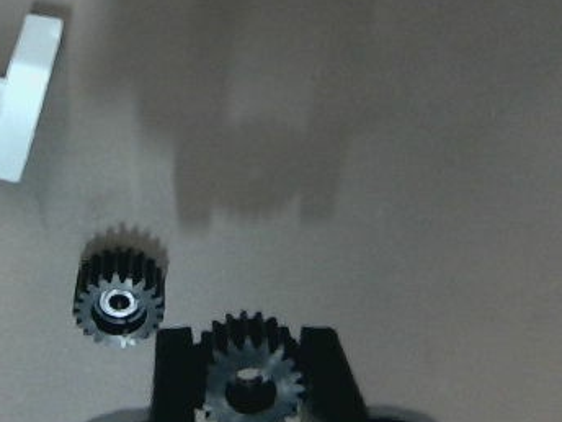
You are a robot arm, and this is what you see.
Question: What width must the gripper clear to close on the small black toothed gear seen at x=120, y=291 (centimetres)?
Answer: 2.1

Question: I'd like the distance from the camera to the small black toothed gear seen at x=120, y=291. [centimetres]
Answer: 17.9

